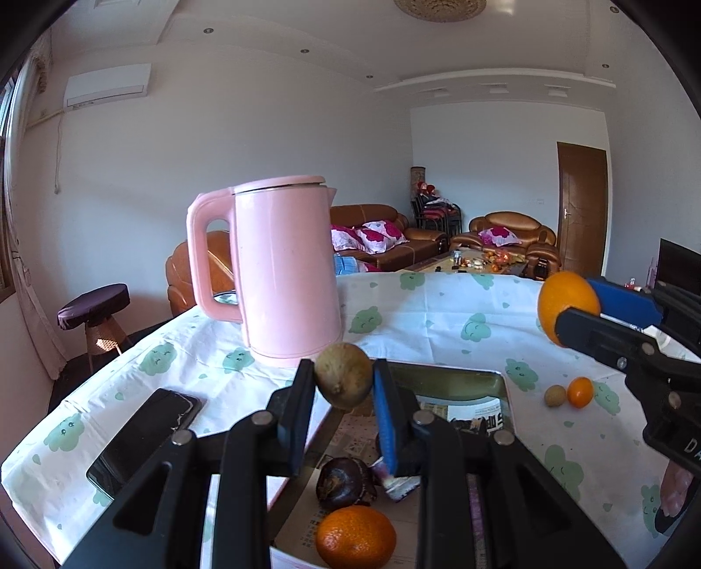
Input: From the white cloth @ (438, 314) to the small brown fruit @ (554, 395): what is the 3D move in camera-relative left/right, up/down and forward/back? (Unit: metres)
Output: 0.073 to the right, 0.077 down and 0.201 back
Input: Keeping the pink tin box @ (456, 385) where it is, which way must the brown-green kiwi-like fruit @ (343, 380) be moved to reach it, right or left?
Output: right
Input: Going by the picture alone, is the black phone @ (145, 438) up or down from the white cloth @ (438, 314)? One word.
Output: down
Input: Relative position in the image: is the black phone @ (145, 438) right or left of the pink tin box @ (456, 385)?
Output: left
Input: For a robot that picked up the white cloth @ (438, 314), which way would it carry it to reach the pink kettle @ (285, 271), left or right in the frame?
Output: left
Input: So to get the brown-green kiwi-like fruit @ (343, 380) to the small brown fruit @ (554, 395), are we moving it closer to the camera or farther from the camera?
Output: farther
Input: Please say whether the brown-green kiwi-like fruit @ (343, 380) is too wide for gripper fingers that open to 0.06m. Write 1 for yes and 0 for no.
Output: 0
